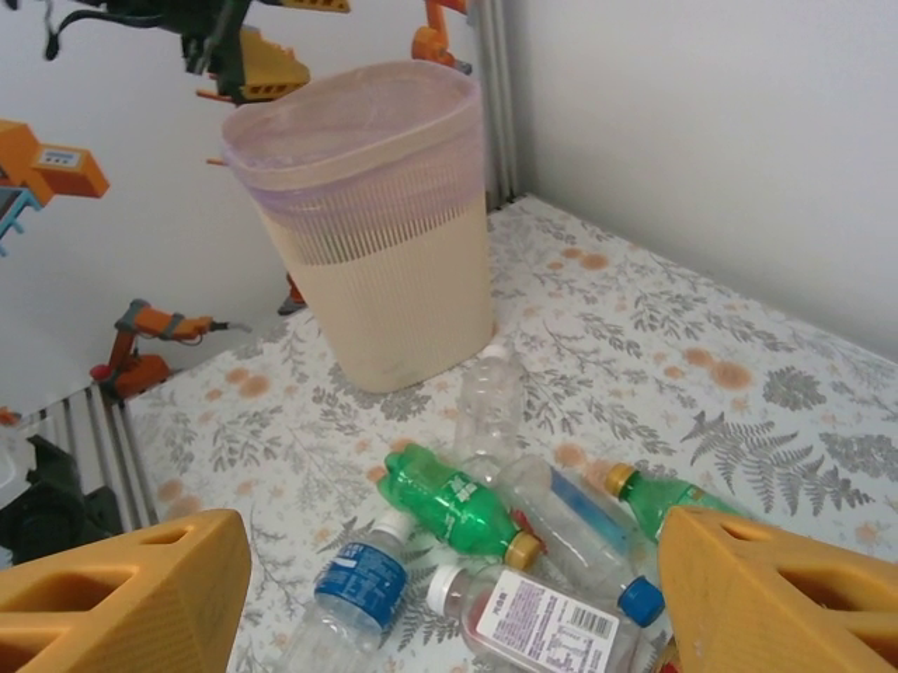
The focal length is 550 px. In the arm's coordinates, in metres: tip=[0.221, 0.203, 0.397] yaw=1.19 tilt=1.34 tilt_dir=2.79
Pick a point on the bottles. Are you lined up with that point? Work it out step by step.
Bottles: pixel (449, 505)
Spot straight below the gripper: below the image
Error right in the image ≈ -0.050 m
Error up in the image ≈ 0.218 m
Image right, in the arm's axes = (cos(yaw), sin(yaw)) = (cos(1.19), sin(1.19)) = (0.372, 0.928)
Image up, in the arm's axes = (-sin(yaw), cos(yaw)) = (-0.928, 0.372)
Move = error right × image right + error up × image up = -0.050 × (0.372, 0.928) + 0.218 × (-0.928, 0.372) = (-0.221, 0.035) m
Target = tip + move = (0.221, 0.203) + (-0.221, 0.035) = (0.000, 0.238) m
Distance to move = √((-0.221)² + 0.035²) = 0.224 m
Lined up (within 0.02 m)? 0.224 ≥ 0.02, so no
